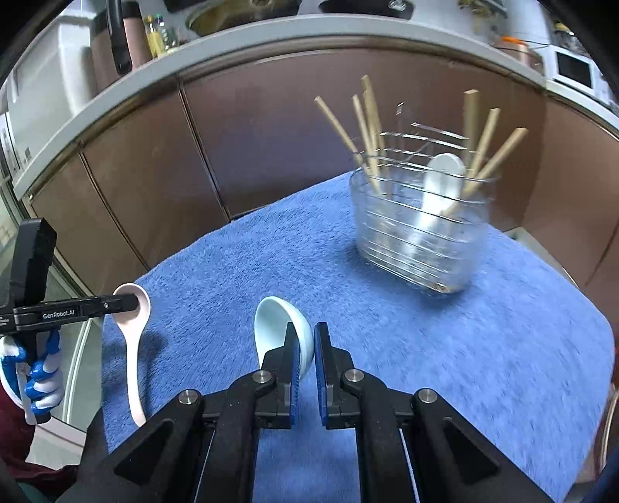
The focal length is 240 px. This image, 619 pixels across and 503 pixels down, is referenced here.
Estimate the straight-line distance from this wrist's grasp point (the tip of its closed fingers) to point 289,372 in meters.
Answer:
0.049

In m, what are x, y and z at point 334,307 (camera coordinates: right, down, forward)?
(0.030, 0.040, 0.248)

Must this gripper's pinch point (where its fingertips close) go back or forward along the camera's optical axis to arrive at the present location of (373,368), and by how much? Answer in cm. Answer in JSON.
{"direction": "forward", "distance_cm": 6.3}

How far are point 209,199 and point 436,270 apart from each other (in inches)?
16.95

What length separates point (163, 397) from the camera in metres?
0.194

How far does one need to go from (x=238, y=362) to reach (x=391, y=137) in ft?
1.658

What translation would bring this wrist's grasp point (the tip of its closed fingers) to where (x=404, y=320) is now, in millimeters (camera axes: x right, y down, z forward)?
(97, 15, 90)

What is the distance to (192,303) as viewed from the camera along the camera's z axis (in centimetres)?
28.9

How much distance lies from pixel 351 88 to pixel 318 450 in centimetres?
53.3

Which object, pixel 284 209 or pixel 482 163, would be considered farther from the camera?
pixel 284 209

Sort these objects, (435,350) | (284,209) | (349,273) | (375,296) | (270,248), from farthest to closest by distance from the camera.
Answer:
(284,209), (270,248), (349,273), (375,296), (435,350)

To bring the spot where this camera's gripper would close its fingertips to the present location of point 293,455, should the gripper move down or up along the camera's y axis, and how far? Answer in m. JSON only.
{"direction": "down", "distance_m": 0.113}

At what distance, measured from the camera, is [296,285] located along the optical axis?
0.914ft

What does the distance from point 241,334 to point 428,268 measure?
0.205 meters

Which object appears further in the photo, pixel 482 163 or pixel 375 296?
pixel 375 296

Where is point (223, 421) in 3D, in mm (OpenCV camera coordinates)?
(-23, 43, 54)

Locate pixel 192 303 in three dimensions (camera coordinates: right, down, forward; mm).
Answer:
(-150, 45, 288)

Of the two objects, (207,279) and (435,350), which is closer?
(435,350)

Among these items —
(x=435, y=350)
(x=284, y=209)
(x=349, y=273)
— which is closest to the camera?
(x=435, y=350)

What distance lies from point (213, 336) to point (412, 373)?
20.8 centimetres

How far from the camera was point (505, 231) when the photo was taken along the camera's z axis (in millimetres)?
771

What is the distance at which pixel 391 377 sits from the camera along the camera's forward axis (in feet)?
0.600

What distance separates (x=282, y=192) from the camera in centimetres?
47.9

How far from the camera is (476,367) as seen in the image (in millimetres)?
164

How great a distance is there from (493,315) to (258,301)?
26.9cm

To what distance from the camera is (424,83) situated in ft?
1.143

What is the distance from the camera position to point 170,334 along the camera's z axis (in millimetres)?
255
